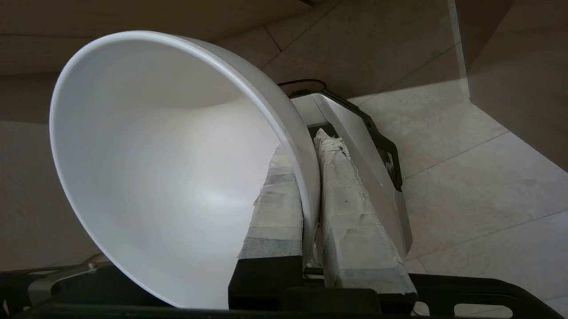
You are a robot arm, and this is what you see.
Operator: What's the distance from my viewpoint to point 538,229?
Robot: 40.3 inches
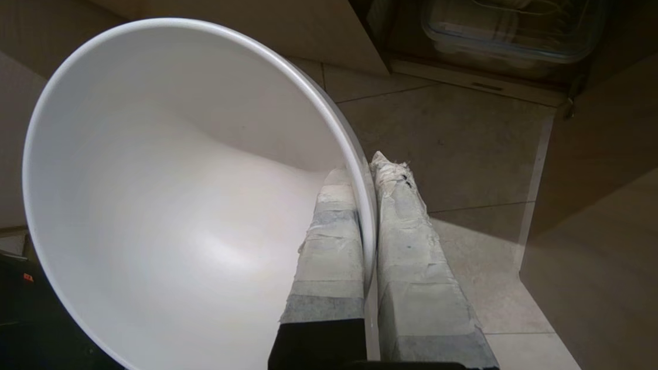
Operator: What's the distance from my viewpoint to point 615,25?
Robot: 24.4 inches
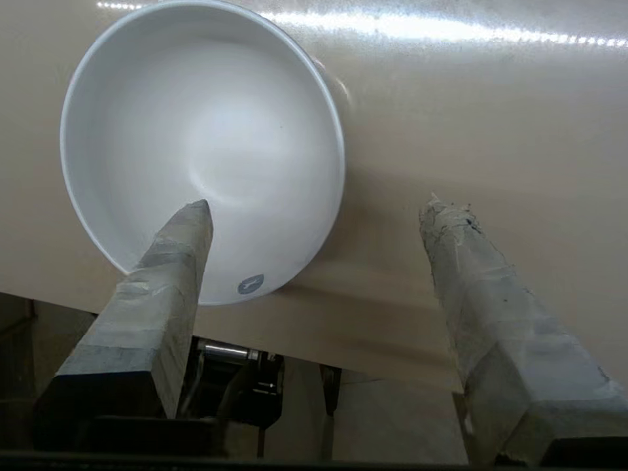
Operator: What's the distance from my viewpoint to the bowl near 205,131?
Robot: 8.2 inches
